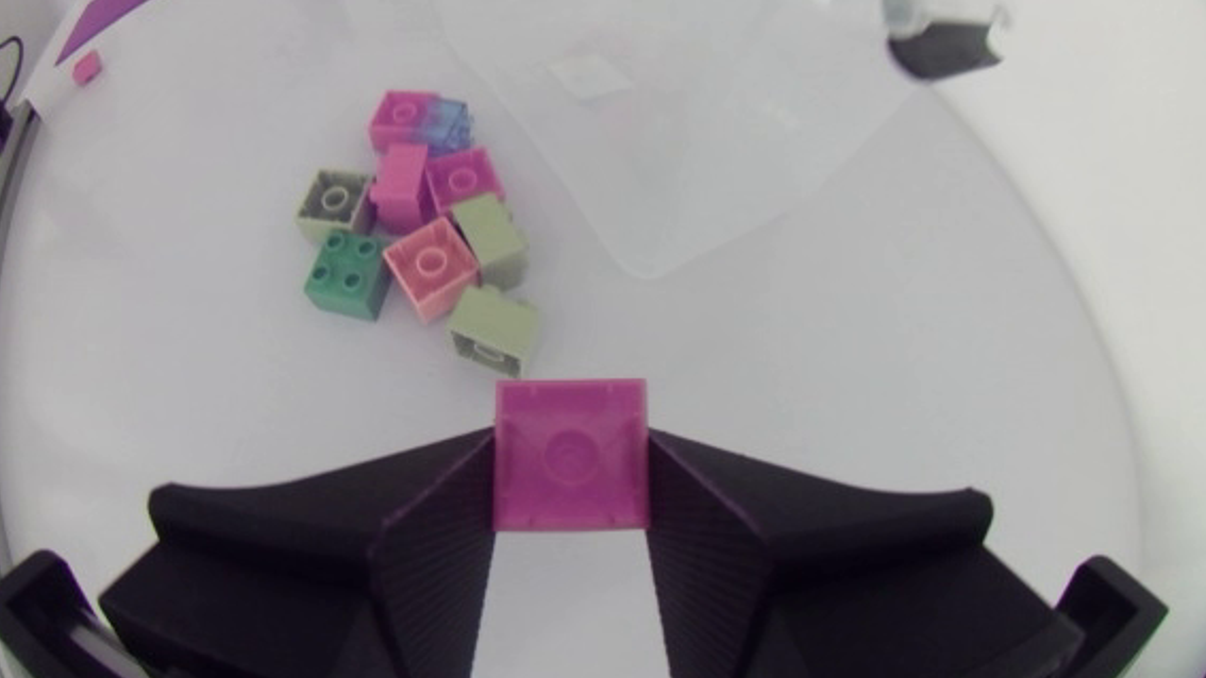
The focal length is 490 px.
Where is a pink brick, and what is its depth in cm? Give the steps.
Pixel: (571, 432)
Edge pixels: (571, 381), (571, 530)
Size in pixels = 530 - 381 = 149 px
Actual size: about 3.1 cm
Distance from the camera = focal length * actual size / size in pixels = 490 * 3.1 / 149 = 10.2 cm
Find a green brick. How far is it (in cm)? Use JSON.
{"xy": [349, 275], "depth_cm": 18.4}
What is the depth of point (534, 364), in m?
0.202
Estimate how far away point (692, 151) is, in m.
0.267
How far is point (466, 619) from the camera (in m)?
0.072
